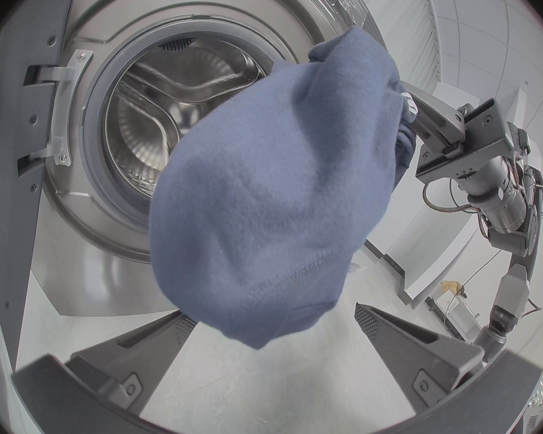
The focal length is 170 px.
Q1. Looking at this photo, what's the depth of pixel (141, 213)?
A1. 221 millimeters.

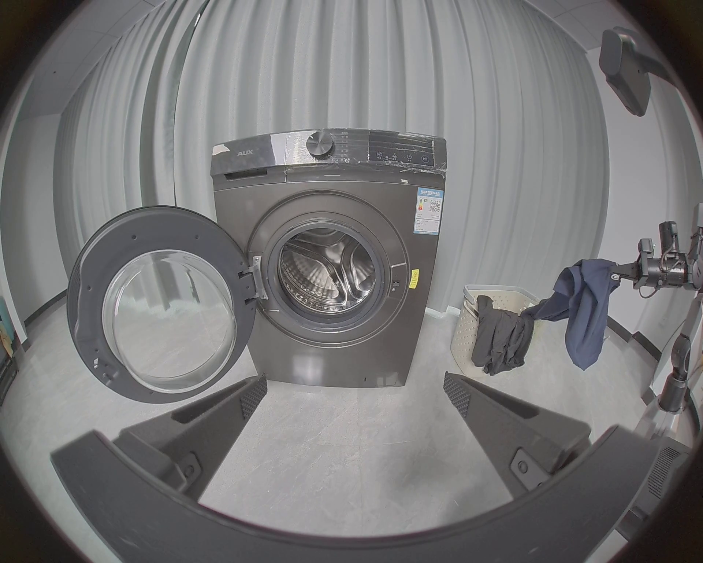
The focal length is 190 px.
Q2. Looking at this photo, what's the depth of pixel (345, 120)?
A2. 752 millimeters.

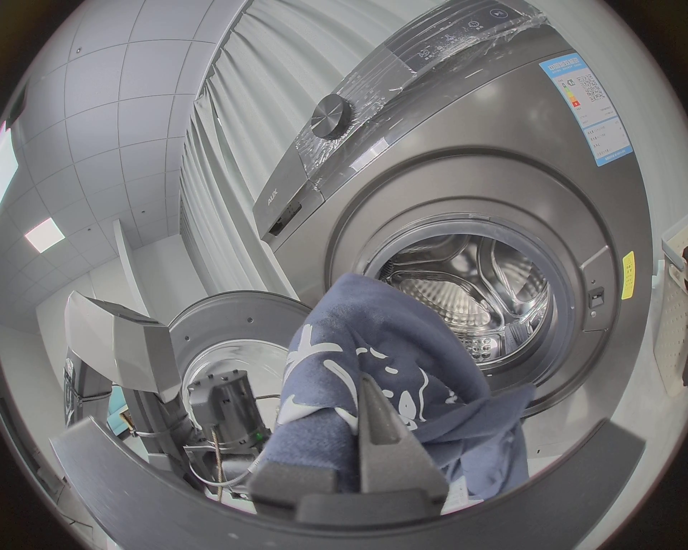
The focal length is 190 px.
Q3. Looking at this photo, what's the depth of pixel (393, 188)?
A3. 212 millimeters.

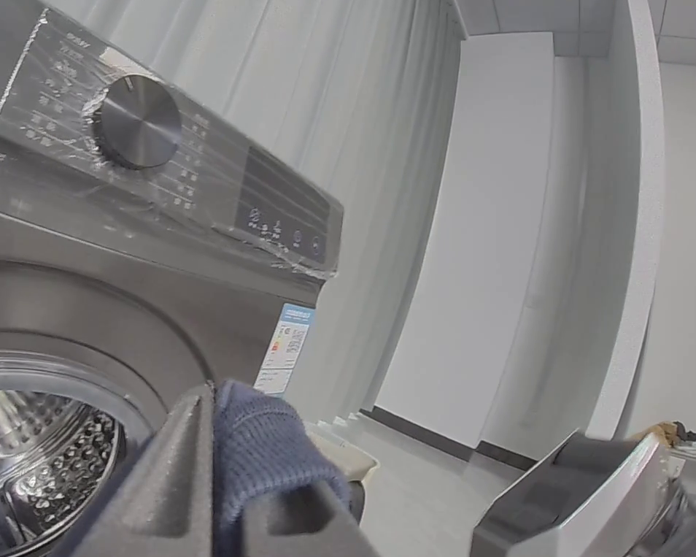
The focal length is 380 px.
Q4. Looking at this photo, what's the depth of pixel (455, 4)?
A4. 2497 millimeters.

